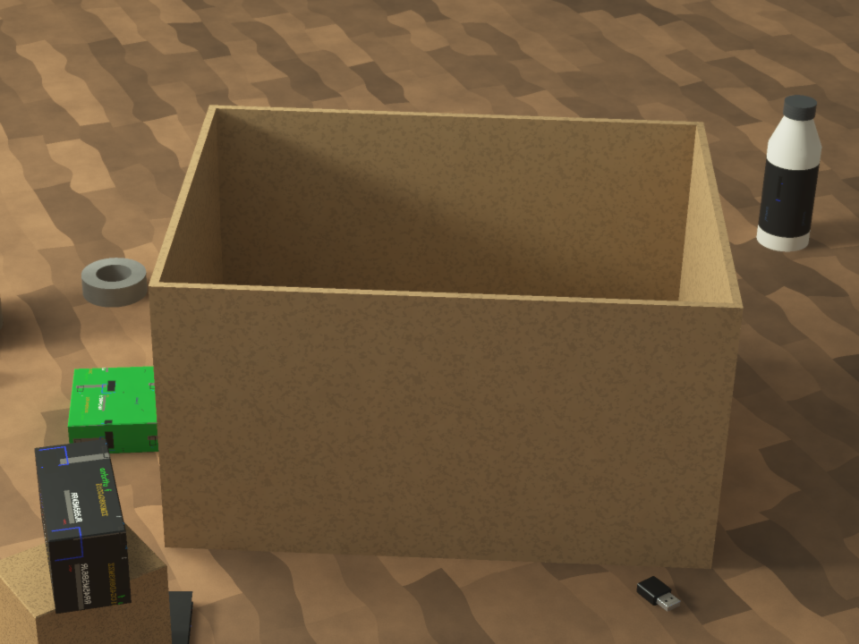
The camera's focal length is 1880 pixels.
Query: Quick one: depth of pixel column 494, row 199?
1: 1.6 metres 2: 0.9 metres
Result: 1
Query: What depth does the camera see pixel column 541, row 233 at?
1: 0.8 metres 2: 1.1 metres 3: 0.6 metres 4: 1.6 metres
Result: 4
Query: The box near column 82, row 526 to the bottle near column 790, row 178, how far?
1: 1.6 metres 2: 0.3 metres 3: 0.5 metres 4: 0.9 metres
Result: 4
